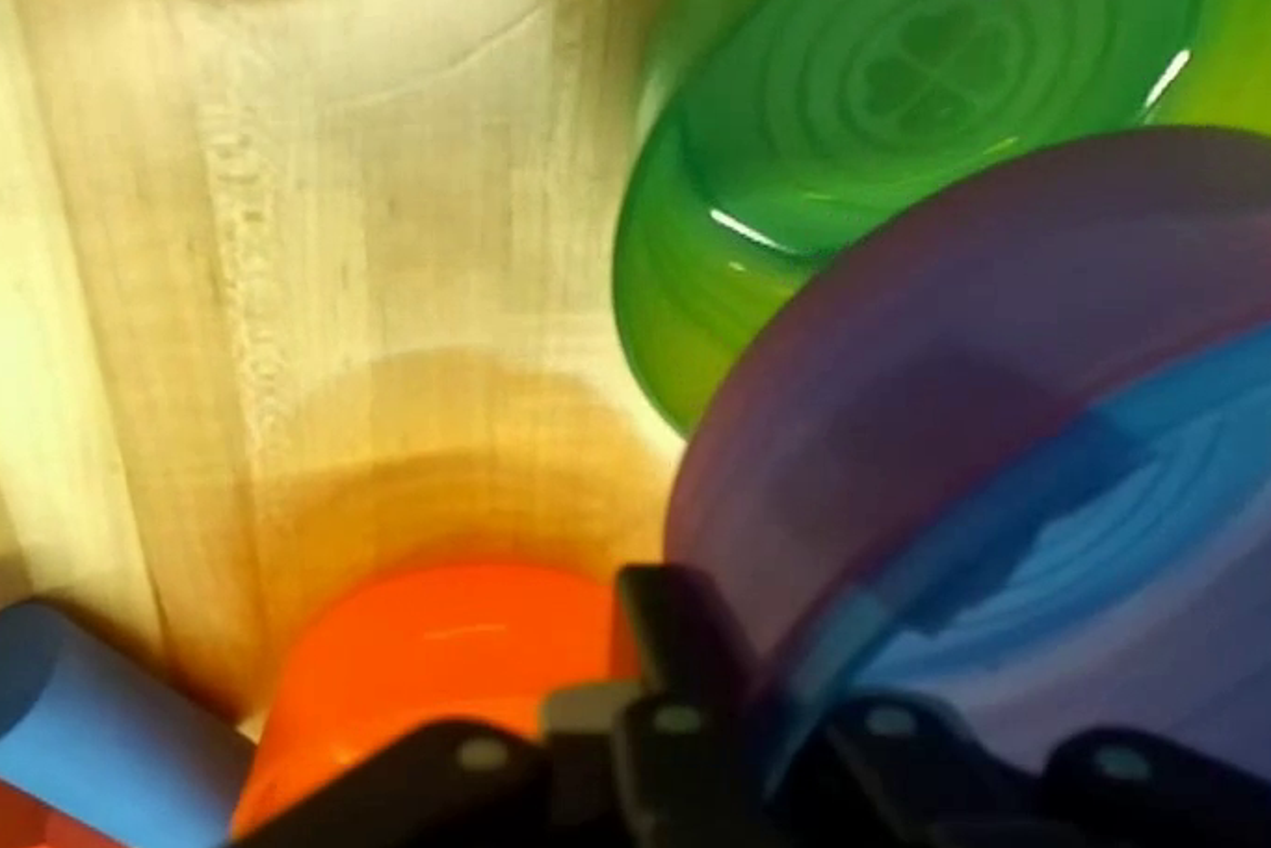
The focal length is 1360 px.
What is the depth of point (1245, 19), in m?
0.218
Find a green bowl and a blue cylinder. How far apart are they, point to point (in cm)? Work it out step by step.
Green bowl: at (954, 2), depth ≈ 22.0 cm
Blue cylinder: at (62, 718), depth ≈ 30.1 cm
Offset in the image plane ≈ 21.1 cm
Depth offset = 30.1 - 22.0 = 8.1 cm
Total distance = √(offset in the image plane² + depth offset²) = √(21.1² + 8.1²) = 22.6 cm
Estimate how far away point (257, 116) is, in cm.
23.0
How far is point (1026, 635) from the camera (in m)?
0.202
